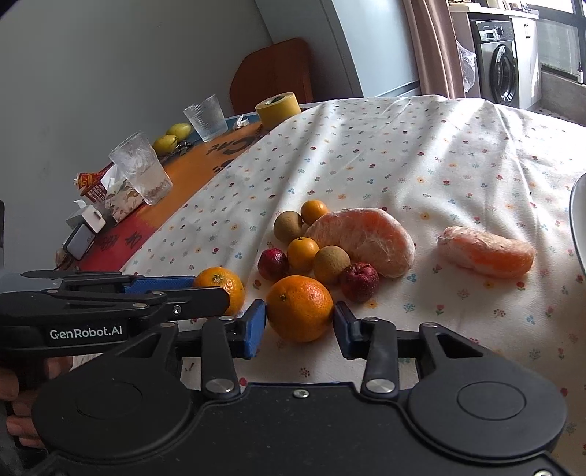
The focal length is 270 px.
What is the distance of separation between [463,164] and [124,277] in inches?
12.59

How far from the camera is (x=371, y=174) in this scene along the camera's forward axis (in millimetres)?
274

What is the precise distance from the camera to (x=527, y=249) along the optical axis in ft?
0.44

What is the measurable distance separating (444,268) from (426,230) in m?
0.04

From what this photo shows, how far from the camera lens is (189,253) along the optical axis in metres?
0.29

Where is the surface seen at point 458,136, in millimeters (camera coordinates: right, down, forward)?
(193, -130, 277)

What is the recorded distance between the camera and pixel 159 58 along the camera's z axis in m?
0.88

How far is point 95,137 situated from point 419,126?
4.134ft

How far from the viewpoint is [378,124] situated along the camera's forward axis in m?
0.36

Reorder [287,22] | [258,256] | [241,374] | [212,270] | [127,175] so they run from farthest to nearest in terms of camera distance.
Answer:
1. [287,22]
2. [127,175]
3. [258,256]
4. [212,270]
5. [241,374]

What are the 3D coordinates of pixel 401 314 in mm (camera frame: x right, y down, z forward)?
(63, 46, 161)

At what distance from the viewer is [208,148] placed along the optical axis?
0.56 metres

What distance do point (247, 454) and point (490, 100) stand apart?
70.79 inches

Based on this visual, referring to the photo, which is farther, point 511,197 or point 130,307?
point 511,197

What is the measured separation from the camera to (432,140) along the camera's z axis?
0.27 metres

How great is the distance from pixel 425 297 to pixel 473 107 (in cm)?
33.9

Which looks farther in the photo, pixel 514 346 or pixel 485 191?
pixel 485 191

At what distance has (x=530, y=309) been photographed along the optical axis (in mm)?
122

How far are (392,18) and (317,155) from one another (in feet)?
2.97

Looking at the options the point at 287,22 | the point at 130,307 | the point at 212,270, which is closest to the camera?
the point at 130,307

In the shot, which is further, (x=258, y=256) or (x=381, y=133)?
(x=381, y=133)

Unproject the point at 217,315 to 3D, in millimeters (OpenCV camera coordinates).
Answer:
(-52, 46, 162)

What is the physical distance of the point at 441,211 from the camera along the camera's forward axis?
8.04 inches
